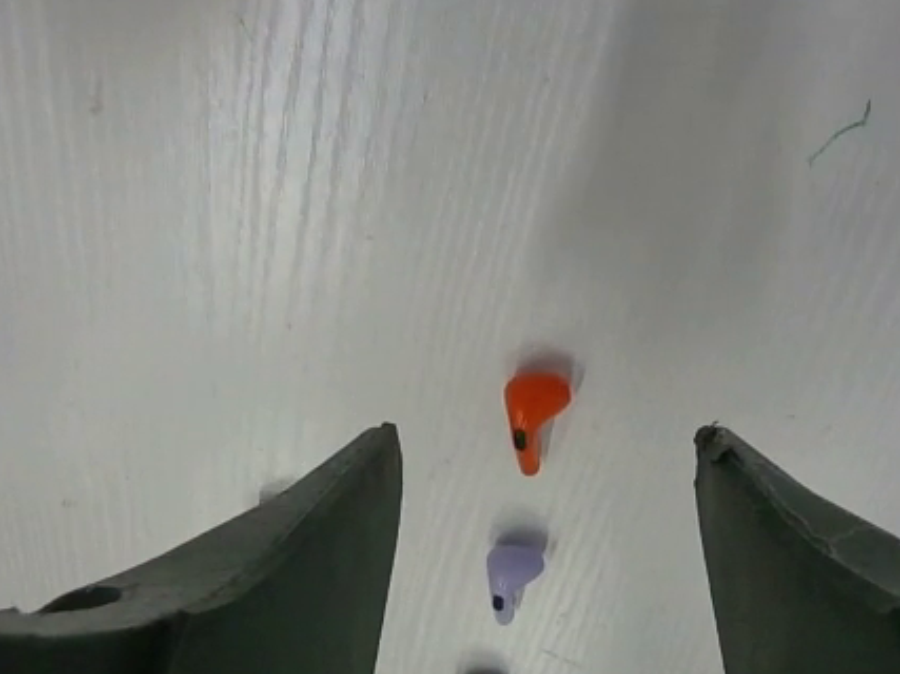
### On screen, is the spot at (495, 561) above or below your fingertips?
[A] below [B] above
A

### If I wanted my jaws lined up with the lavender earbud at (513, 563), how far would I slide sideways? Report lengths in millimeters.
left by 11mm

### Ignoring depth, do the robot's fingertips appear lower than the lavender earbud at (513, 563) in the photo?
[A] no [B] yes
A

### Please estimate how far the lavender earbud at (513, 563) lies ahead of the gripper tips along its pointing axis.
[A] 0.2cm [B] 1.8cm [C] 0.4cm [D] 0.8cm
B

